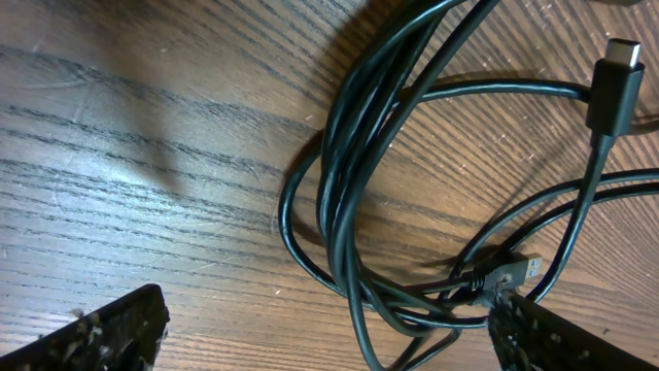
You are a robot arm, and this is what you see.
The z-distance from the camera to the small silver-tipped plug at x=519, y=270 is 18 cm.
The small silver-tipped plug at x=519, y=270 and the black plug at x=615, y=88 sit about 11 cm from each other.
Measured from the camera, the black plug at x=615, y=88 is 11 cm away.
